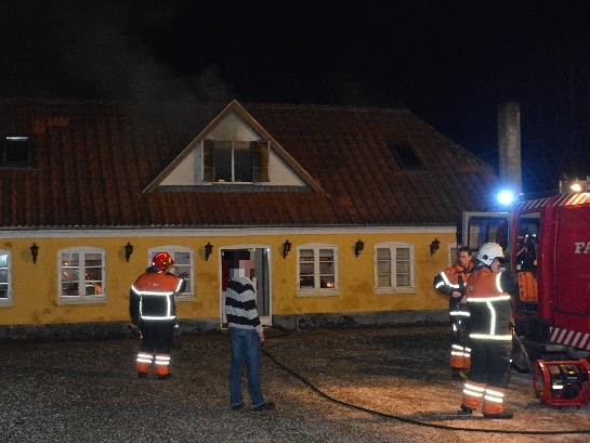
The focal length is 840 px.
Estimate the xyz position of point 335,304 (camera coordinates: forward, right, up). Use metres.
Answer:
(21.48, 1.02, -2.13)

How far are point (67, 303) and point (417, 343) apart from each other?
816cm

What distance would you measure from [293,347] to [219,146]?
6835 millimetres

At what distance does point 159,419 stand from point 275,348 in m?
7.32

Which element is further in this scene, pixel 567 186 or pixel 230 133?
pixel 230 133

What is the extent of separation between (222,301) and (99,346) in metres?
3.88

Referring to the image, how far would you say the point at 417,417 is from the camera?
9656mm

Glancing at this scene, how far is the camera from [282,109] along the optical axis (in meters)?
26.1

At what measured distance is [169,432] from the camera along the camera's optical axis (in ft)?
29.4

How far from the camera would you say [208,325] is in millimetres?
20521

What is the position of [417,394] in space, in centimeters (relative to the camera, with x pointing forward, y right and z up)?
(1120, 162, -229)

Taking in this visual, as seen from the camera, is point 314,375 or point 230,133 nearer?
point 314,375

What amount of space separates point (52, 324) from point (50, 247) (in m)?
1.80

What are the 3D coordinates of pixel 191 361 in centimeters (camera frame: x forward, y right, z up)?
(1511, -188, -252)

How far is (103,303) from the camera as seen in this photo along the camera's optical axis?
19761 mm

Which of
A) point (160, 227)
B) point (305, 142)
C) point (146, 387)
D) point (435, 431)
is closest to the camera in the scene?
point (435, 431)

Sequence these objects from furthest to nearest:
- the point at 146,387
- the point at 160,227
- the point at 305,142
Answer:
the point at 305,142 → the point at 160,227 → the point at 146,387

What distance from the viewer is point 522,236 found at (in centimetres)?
1377

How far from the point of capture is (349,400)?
10808mm

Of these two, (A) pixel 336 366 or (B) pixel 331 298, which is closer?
(A) pixel 336 366

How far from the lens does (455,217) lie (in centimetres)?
2268

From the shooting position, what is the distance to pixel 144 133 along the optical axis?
23.3 metres

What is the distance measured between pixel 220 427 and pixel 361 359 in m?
6.21
